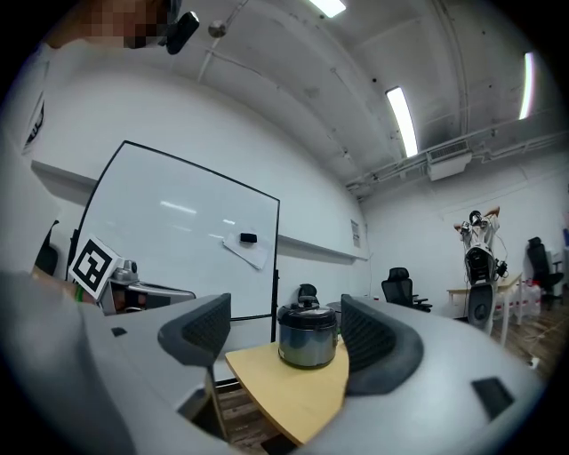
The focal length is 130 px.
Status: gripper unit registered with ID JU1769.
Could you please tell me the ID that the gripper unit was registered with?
The gripper unit was registered with ID JU1769.

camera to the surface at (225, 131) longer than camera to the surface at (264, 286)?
yep

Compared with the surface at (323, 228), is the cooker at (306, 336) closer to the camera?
yep

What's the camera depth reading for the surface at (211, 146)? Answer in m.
0.970

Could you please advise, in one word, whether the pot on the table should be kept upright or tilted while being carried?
Upright

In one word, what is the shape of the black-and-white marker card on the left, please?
Square

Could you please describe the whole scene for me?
This is a wide fisheye view of a white-walled room with bright ceiling lights, seen from just behind a pair of dark gripper fingers. A metallic pot with a dark lid sits on a light wooden surface between the fingers, with a large whiteboard behind it. Dark office chairs and some other equipment stand farther back in the room.

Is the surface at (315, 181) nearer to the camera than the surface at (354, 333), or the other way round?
surface at (354, 333)

